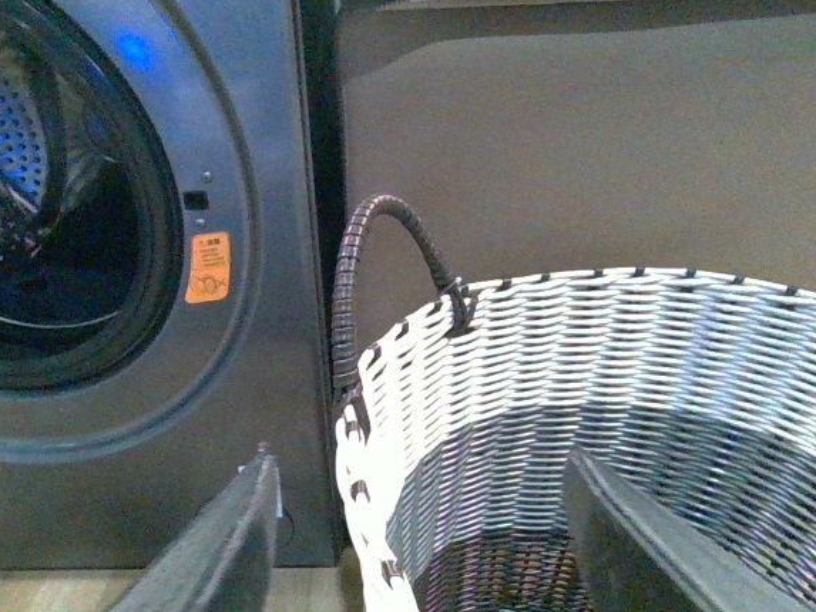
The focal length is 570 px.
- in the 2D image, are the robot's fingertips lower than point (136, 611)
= no
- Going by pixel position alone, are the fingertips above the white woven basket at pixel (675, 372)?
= no
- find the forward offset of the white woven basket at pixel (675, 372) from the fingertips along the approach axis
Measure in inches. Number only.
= 11.8
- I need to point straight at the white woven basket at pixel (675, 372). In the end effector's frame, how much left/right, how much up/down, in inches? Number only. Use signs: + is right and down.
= 9.5, 7.1
